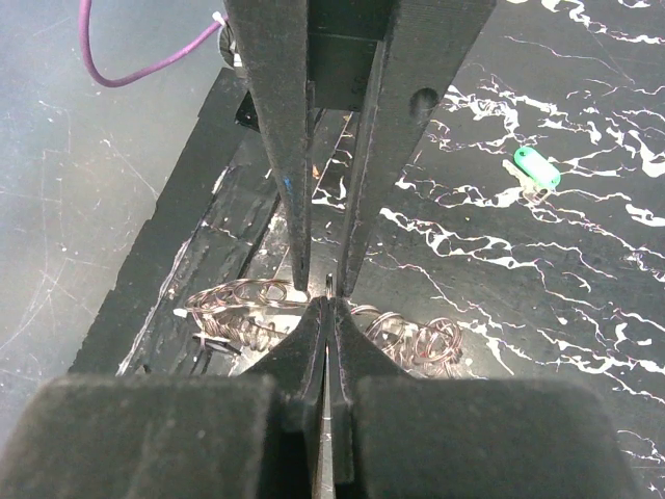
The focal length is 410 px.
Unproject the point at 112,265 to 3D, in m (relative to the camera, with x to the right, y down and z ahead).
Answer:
(-0.230, 0.013, 0.423)

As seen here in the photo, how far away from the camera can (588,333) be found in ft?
1.16

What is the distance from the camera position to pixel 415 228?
15.42 inches

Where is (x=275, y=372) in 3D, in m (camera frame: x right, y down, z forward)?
(-0.011, 0.023, 0.080)

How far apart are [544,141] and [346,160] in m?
0.19

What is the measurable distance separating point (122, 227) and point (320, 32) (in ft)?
1.24

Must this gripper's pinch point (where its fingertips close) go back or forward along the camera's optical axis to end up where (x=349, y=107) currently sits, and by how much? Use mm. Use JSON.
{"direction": "forward", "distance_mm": 21}

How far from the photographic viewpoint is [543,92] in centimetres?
40.1

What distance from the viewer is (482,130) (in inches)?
15.81

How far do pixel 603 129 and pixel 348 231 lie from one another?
1.216 ft

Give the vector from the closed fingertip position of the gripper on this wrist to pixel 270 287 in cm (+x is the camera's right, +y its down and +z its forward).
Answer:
(-6.0, 1.3, 25.2)

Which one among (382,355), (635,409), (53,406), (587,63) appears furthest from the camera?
(587,63)

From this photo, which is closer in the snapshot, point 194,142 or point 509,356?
point 509,356

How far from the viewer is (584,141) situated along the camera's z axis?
387mm

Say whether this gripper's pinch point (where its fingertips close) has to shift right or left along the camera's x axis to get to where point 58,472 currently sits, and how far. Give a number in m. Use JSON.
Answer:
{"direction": "left", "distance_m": 0.018}

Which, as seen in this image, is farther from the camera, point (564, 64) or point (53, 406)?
point (564, 64)

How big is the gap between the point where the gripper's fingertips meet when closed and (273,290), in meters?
0.26

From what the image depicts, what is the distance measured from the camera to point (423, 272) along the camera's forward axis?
383 mm

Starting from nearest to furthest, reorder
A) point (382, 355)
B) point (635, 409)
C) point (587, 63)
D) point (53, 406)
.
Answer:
point (53, 406), point (382, 355), point (635, 409), point (587, 63)

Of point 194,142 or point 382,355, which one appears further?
point 194,142

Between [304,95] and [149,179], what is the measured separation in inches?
14.91

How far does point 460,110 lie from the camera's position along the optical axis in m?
0.41

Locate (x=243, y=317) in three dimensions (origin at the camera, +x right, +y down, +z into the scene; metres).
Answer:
(-0.086, 0.062, 0.393)

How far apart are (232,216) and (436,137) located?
0.729 ft

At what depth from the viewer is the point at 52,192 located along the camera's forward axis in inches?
17.73

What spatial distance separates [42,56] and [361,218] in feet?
1.82

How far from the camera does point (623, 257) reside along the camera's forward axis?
1.190 ft
